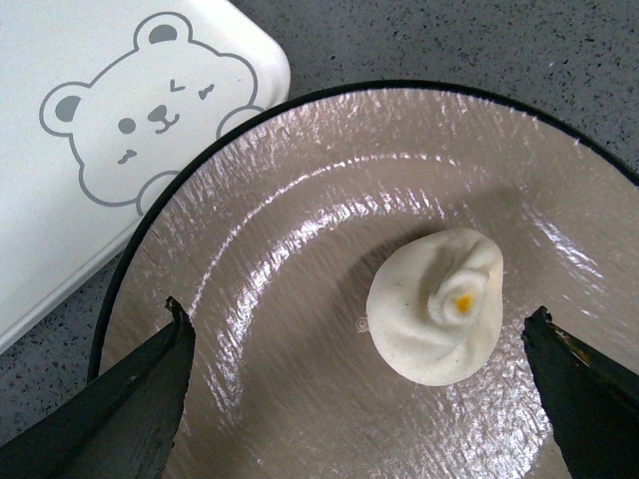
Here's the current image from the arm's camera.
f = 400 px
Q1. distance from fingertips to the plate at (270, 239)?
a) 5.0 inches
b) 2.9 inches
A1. b)

